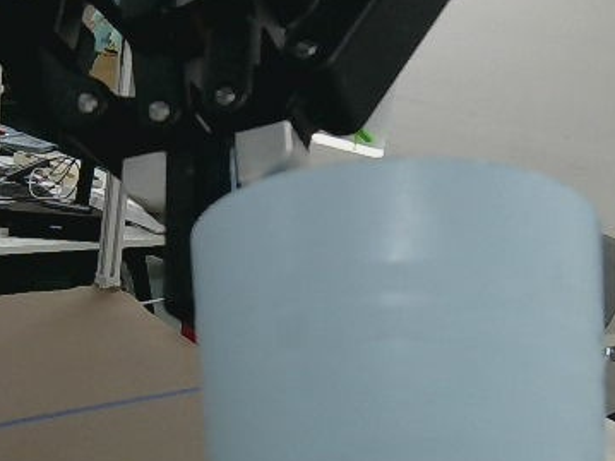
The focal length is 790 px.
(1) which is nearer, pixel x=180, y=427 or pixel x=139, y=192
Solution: pixel x=139, y=192
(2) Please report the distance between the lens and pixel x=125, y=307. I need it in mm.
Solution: 1298
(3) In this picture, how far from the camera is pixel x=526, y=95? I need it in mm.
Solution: 2922
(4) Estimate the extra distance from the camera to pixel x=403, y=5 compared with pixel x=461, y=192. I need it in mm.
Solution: 56
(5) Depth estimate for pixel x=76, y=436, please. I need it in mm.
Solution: 877
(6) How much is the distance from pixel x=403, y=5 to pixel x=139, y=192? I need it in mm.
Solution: 71
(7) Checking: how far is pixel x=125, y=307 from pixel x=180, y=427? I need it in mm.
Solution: 407
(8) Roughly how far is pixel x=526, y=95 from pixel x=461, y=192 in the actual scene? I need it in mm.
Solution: 2941
